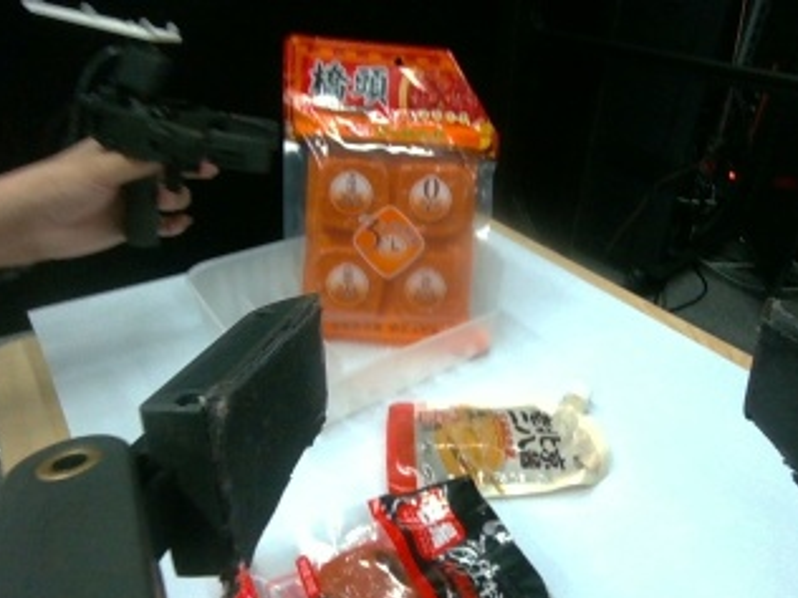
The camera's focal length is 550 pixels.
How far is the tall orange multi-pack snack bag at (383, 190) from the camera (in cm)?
47.8
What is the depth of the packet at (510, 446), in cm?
40.3
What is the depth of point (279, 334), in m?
0.08
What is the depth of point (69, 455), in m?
0.06
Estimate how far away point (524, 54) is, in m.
1.51
